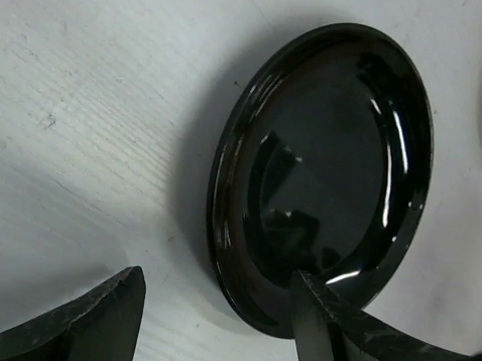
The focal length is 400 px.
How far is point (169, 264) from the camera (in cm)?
17.1
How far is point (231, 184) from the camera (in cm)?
15.7
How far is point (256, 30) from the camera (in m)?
0.163
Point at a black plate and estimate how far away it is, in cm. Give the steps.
Position in the image: (323, 164)
Opposite edges: (277, 336), (361, 26)
Span in the image = √((361 − 277)² + (336 − 26)²) = 321 px
Actual span ≈ 14.7 cm
Distance from the camera = focal length × actual span ÷ span in the image = 400 × 14.7 ÷ 321 = 18.3 cm
